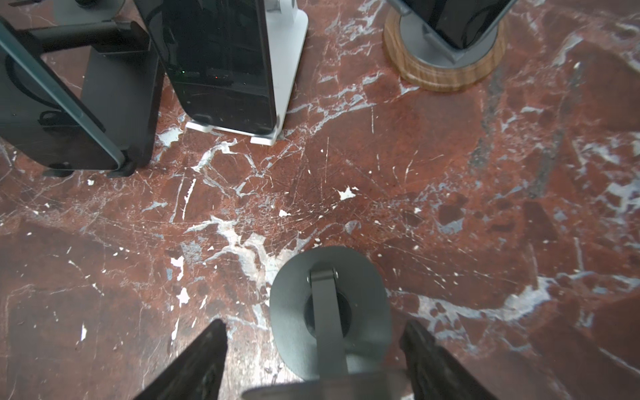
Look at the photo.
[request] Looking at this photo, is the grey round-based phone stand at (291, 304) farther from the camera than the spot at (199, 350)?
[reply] Yes.
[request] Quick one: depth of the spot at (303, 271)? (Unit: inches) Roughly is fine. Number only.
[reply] 6
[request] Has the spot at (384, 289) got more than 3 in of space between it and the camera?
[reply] Yes.
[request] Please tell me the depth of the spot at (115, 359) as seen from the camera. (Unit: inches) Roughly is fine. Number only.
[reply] 7
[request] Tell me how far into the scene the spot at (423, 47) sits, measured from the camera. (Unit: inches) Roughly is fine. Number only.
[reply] 7
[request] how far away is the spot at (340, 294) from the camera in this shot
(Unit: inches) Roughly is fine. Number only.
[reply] 6
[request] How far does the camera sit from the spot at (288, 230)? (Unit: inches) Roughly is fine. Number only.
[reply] 7
